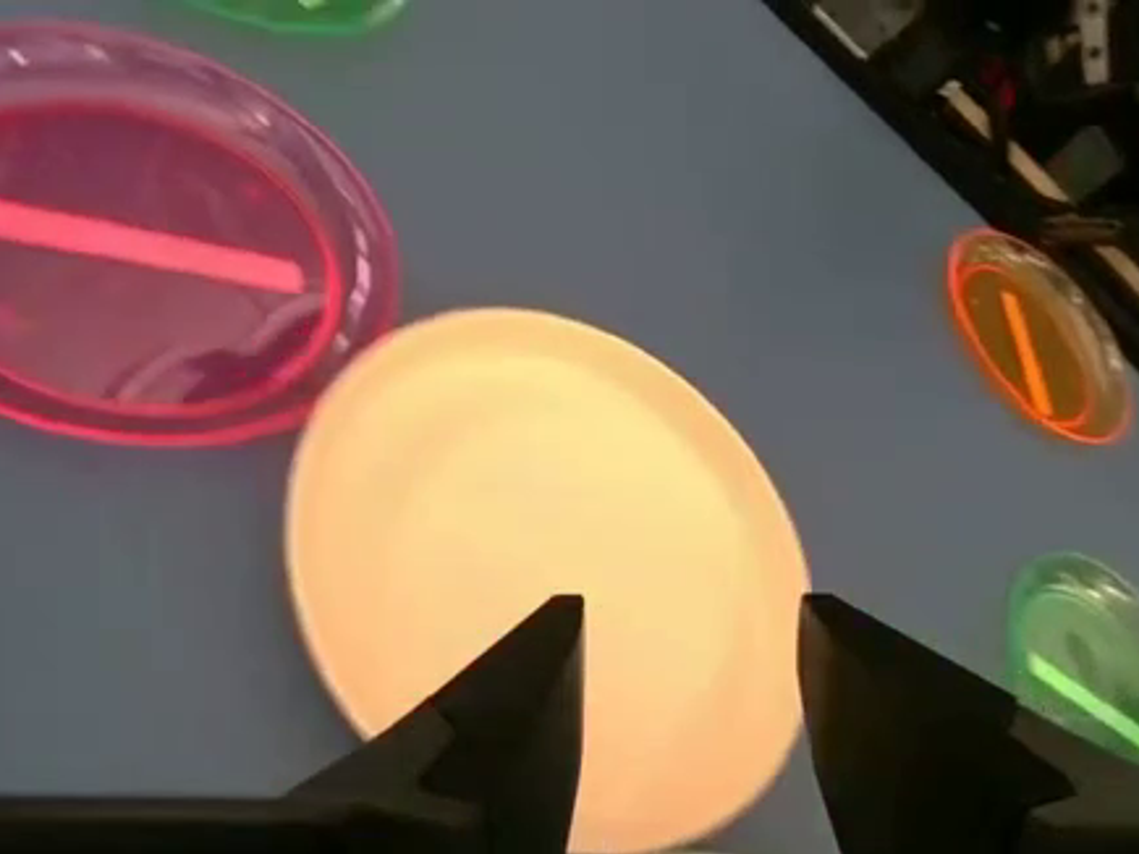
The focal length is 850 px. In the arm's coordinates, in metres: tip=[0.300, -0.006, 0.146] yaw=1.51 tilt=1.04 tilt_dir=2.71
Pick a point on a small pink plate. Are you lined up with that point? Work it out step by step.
Small pink plate: at (92, 239)
Going straight down, the gripper lands at: (339, 837)
Offset right in the image ≈ -0.108 m
Offset up in the image ≈ 0.164 m
Image right, in the arm's axes = (cos(yaw), sin(yaw)) = (cos(1.51), sin(1.51)) = (0.061, 0.998)
Image up, in the arm's axes = (-sin(yaw), cos(yaw)) = (-0.998, 0.061)
Move = offset right × image right + offset up × image up = -0.108 × (0.061, 0.998) + 0.164 × (-0.998, 0.061) = (-0.170, -0.098) m
Target = tip + move = (0.300, -0.006) + (-0.170, -0.098) = (0.130, -0.104) m
Distance to move = √((-0.170)² + (-0.098)²) = 0.196 m
Lined up (within 0.02 m)? 0.196 ≥ 0.02, so no
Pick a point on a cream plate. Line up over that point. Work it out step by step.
Cream plate: at (538, 561)
Going straight down, the gripper lands at: (339, 837)
Offset right in the image ≈ 0.051 m
Offset up in the image ≈ 0.093 m
Image right, in the arm's axes = (cos(yaw), sin(yaw)) = (cos(1.51), sin(1.51)) = (0.061, 0.998)
Image up, in the arm's axes = (-sin(yaw), cos(yaw)) = (-0.998, 0.061)
Move = offset right × image right + offset up × image up = 0.051 × (0.061, 0.998) + 0.093 × (-0.998, 0.061) = (-0.090, 0.057) m
Target = tip + move = (0.300, -0.006) + (-0.090, 0.057) = (0.210, 0.051) m
Distance to move = √((-0.090)² + 0.057²) = 0.107 m
Lined up to begin with (within 0.02 m)? 0.107 ≥ 0.02, so no
